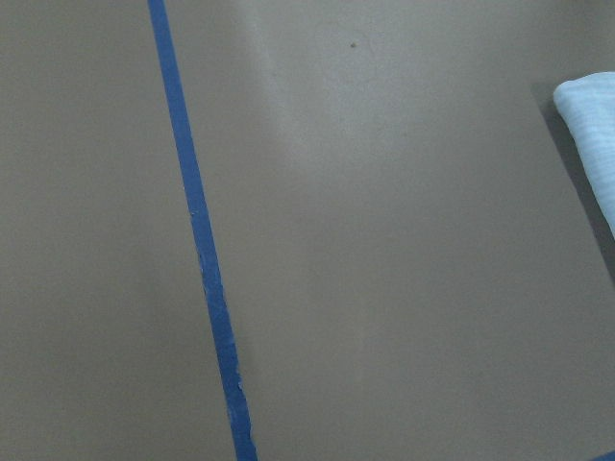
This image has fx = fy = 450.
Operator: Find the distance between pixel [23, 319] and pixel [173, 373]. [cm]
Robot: Pixel [173, 373] lies at a distance from pixel [23, 319] of about 7.8 centimeters.
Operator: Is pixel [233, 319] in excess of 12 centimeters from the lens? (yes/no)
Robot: Yes.
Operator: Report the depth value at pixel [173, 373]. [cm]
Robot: In camera coordinates, pixel [173, 373] has a depth of 22.3 centimeters.
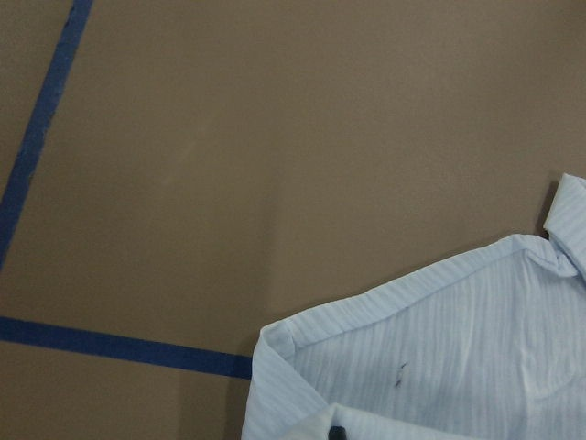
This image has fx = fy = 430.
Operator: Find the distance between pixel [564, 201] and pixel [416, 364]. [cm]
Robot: Pixel [416, 364] lies at a distance from pixel [564, 201] of about 12.9 centimeters.
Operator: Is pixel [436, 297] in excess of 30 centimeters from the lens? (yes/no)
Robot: No.
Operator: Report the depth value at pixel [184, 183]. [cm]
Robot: In camera coordinates, pixel [184, 183] has a depth of 20.9 centimeters.
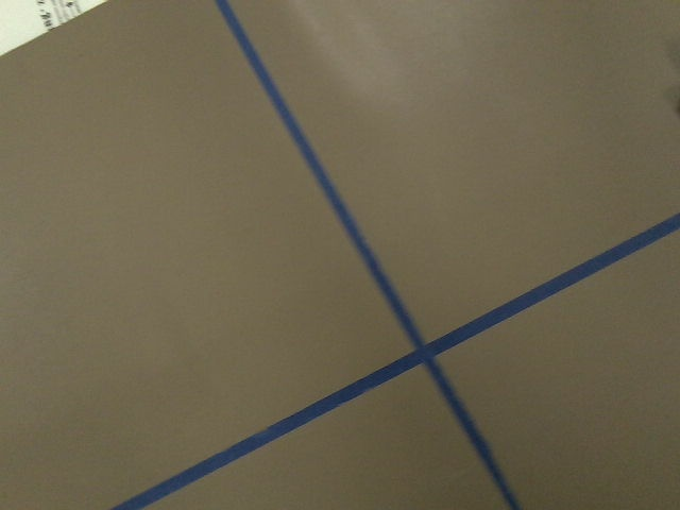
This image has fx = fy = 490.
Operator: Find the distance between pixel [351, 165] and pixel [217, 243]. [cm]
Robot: Pixel [217, 243] lies at a distance from pixel [351, 165] of about 12.8 centimeters.
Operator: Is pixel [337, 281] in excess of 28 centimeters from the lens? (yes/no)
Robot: Yes.
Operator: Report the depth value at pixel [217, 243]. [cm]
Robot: In camera coordinates, pixel [217, 243] has a depth of 41.1 centimeters.
